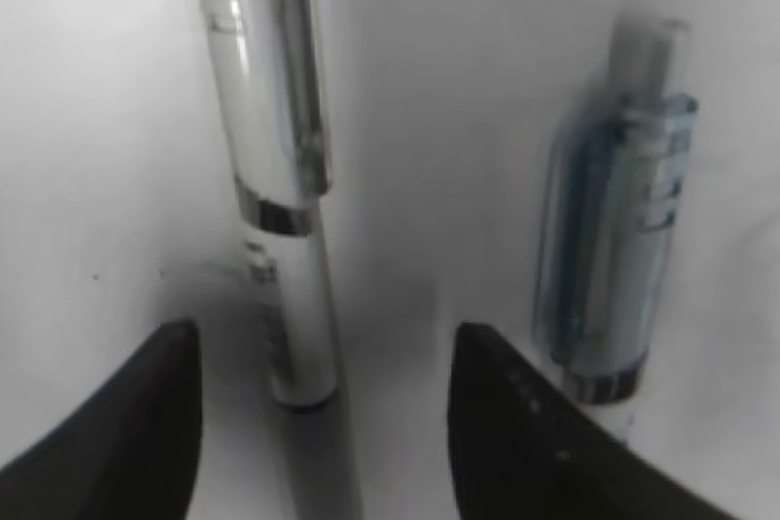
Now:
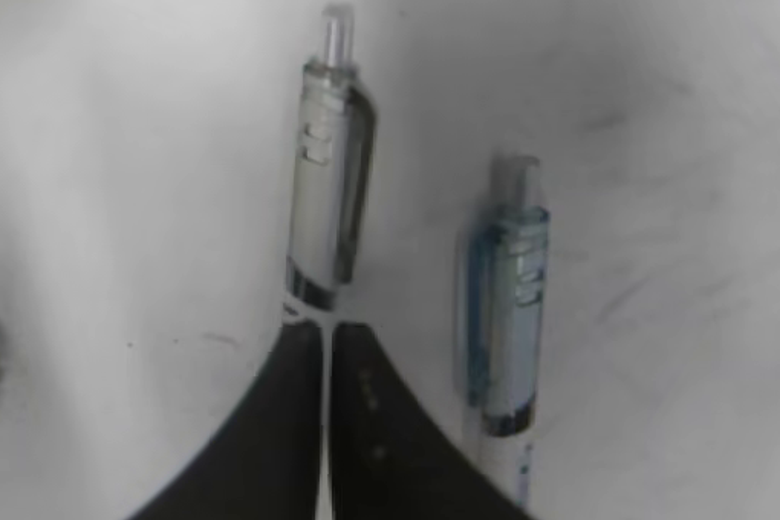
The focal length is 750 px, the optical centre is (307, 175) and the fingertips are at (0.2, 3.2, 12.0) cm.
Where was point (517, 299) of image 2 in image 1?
[641, 221]
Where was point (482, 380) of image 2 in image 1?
[573, 331]
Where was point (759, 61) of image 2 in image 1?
out of view
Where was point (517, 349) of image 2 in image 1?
[633, 290]
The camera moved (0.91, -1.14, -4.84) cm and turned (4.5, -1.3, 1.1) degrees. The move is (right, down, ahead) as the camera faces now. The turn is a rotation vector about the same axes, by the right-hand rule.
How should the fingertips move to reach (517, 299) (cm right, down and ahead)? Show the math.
Same point in image 1: (641, 221)
Lens distortion: small
With the camera's turn undone = (641, 221) rotated by (-4.5, 1.3, -1.1) degrees = (666, 275)
Disparity in x = 666 - 517 = 149 px
Pixels from centre = 666 - 307 = 359 px
Depth = (focal length × move right - pixels from centre × move ahead) / disparity = (750 × 0.91 - 359 × (-4.84)) / 149 = (682.5 - (-1737.56)) / 149 = 2420.06 / 149 = 16.2 cm
Right of the camera = (x - centre x) × depth / focal length = (517 - 307) × 16.2 / 750 = 4.5 cm
Down from the camera = (y - centre y) × depth / focal length = (299 - 175) × 16.2 / 750 = 2.7 cm
Offset = (right, down, depth) - fingertips = (4.5, 2.7, 16.2) - (0.2, 3.2, 12.0) = (4.3, -0.5, 4.2) cm
Between the fingers? no
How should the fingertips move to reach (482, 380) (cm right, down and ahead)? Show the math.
Same point in image 1: (573, 331)
Lens distortion: small
With the camera's turn undone = (573, 331) rotated by (-4.5, 1.3, -1.1) degrees = (601, 390)
Disparity in x = 601 - 482 = 119 px
Pixels from centre = 601 - 307 = 294 px
Depth = (focal length × move right - pixels from centre × move ahead) / disparity = (750 × 0.91 - 294 × (-4.84)) / 119 = (682.5 - (-1422.96)) / 119 = 2105.46 / 119 = 17.7 cm
Right of the camera = (x - centre x) × depth / focal length = (482 - 307) × 17.7 / 750 = 4.1 cm
Down from the camera = (y - centre y) × depth / focal length = (380 - 175) × 17.7 / 750 = 4.8 cm
Offset = (right, down, depth) - fingertips = (4.1, 4.8, 17.7) - (0.2, 3.2, 12.0) = (3.9, 1.6, 5.7) cm
Between the fingers? no
